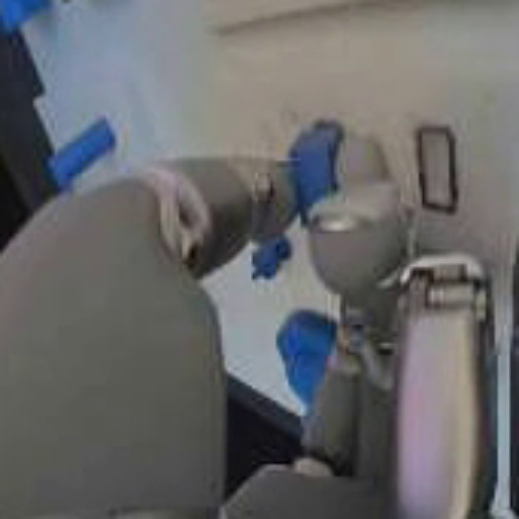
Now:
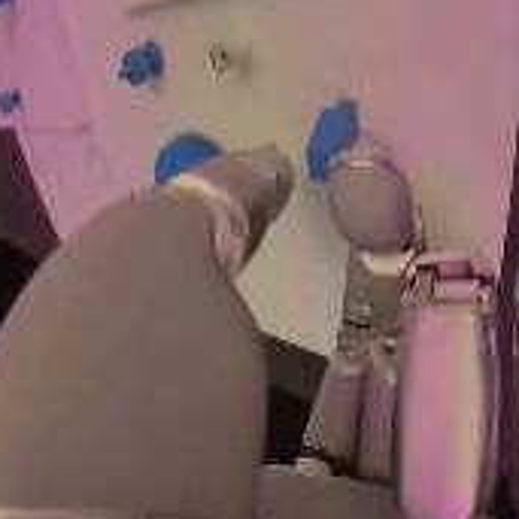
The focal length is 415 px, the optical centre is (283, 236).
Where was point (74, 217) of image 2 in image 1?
hidden
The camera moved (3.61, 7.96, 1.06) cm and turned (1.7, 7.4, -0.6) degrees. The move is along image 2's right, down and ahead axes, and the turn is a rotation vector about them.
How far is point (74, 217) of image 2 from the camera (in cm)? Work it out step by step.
Match in image 1: hidden, so can't triangulate
Depth by eye ≈ 33.8 cm
